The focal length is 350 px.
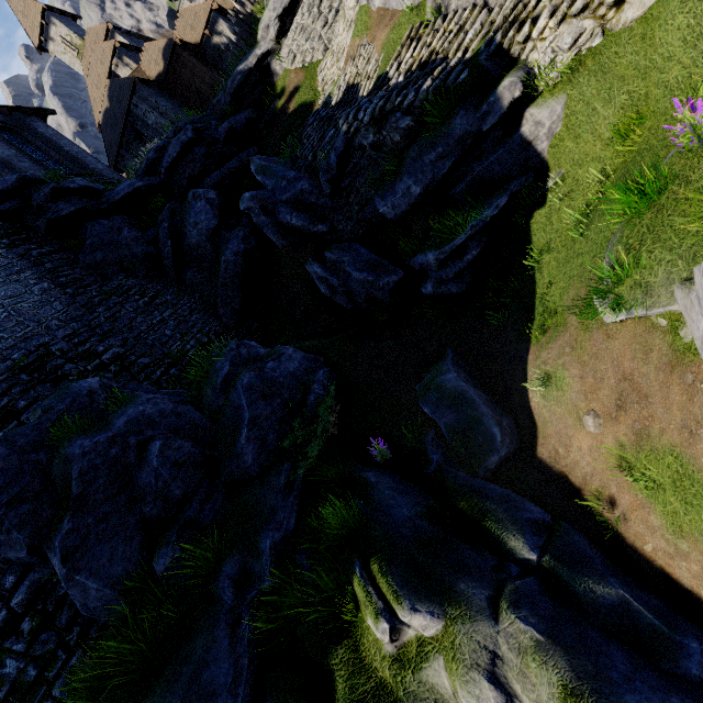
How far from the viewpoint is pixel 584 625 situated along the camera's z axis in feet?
14.1

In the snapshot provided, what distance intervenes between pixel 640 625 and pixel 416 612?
2637 mm

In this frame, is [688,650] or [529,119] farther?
[529,119]

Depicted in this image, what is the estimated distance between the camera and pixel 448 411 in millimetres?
7668

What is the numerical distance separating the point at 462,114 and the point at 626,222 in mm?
4606

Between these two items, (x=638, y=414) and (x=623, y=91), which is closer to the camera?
(x=638, y=414)

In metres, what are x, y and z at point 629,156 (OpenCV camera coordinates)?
(4.82, -3.37, 6.08)

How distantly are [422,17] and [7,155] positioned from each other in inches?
760

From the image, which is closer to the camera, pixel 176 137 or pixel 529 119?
pixel 529 119

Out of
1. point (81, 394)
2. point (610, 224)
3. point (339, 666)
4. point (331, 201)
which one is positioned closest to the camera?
point (339, 666)

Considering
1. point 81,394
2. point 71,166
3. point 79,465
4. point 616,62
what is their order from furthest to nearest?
point 71,166
point 81,394
point 79,465
point 616,62

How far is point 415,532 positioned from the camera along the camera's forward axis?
5.77m

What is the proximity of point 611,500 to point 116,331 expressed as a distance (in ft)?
51.6

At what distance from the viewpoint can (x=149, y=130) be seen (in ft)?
83.1

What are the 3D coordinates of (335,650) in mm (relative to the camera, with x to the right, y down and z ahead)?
(-225, 4221, 4957)

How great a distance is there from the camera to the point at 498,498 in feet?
20.1

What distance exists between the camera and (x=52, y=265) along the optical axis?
46.4 feet

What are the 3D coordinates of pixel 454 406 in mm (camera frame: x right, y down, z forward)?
(2218, 1198, 7590)

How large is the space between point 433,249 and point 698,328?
6.23 m

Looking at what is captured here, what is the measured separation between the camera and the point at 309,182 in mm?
13125

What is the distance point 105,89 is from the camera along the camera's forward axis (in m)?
25.8

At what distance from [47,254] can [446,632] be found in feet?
60.9

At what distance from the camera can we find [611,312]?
4.68m
